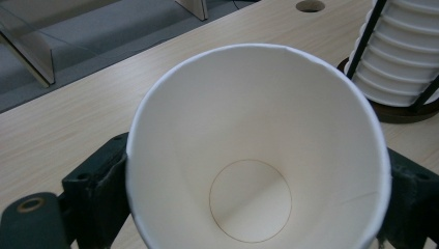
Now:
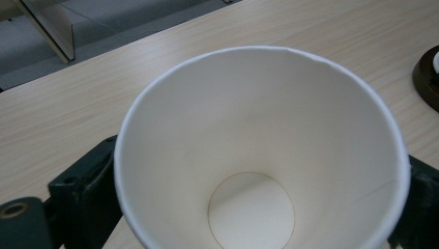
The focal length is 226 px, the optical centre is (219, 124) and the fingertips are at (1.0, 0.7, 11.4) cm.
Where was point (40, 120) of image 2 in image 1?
[27, 140]
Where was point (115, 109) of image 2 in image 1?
[96, 125]
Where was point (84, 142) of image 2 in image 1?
[69, 155]
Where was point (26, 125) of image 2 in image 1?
[14, 145]
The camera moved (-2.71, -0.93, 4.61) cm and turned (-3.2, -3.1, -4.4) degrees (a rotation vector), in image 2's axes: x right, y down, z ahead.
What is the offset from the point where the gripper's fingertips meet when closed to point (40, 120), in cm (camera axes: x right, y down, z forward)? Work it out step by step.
In image 1: (27, 140)
Lens distortion: small
Corrected for the turn = (27, 140) rotated by (3.2, 3.1, 4.4) degrees = (47, 113)
Disparity in x = 47 - 40 = 7 px, too small to triangulate
Depth by eye ≈ 22.9 cm
Right of the camera ≈ -18.4 cm
Down from the camera ≈ -0.4 cm
From the fingertips = (right, down, depth) - fingertips = (-18.4, -0.4, 22.9) - (1.0, 0.7, 11.4) = (-19.4, -1.1, 11.5) cm
Between the fingers? no
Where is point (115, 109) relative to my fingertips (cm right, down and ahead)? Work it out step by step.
In image 1: (96, 125)
Lens distortion: small
Corrected for the turn = (96, 125) rotated by (3.2, 3.1, 4.4) degrees = (112, 104)
Disparity in y = 104 - 109 = -5 px, too small to triangulate
Depth by eye ≈ 22.8 cm
Right of the camera = (x - centre x) * depth / focal length = (115 - 219) * 22.8 / 226 = -10.5 cm
Down from the camera = (y - centre y) * depth / focal length = (109 - 124) * 22.8 / 226 = -1.5 cm
From the fingertips = (right, down, depth) - fingertips = (-10.5, -1.5, 22.8) - (1.0, 0.7, 11.4) = (-11.5, -2.2, 11.4) cm
Between the fingers? no
